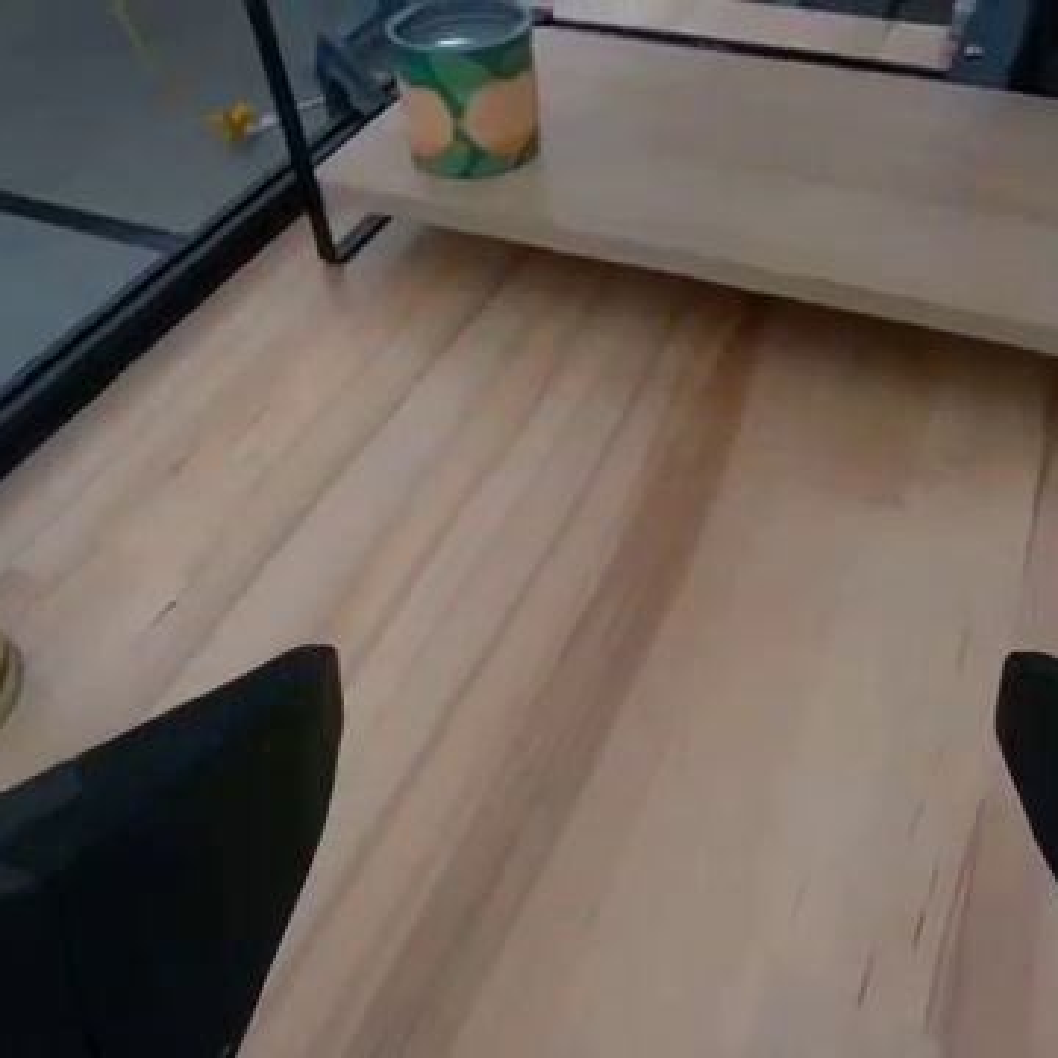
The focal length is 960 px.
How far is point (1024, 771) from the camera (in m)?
0.10
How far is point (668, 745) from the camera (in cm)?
30.0
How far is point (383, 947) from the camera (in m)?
0.26
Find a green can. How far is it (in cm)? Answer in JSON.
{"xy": [477, 148], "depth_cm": 43.4}
